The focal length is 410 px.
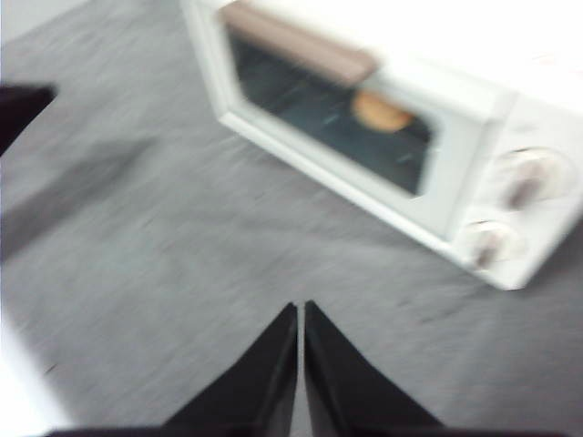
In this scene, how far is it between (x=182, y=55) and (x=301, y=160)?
1.017 ft

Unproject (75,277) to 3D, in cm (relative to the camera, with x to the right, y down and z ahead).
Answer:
(-22.4, 6.0, 41.4)

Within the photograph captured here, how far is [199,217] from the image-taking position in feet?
1.454

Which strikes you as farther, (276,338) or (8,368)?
(8,368)

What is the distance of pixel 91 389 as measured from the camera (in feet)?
1.146

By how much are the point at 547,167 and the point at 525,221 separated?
0.051 meters

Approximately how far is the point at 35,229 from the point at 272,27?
1.140 ft

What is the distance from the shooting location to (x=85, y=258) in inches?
16.79

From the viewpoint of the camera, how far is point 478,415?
0.311m

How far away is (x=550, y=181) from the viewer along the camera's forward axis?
0.778ft

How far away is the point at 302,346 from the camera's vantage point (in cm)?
35.3

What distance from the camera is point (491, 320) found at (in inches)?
13.78

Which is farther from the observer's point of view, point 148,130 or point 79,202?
point 148,130

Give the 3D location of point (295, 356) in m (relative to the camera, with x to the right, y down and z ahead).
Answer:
(-0.001, 0.037, 0.110)

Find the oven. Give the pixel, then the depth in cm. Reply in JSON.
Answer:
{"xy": [383, 119], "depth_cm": 32.4}

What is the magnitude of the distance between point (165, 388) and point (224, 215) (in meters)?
0.177

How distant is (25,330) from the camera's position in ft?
1.263

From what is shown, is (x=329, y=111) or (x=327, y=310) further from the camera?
(x=329, y=111)
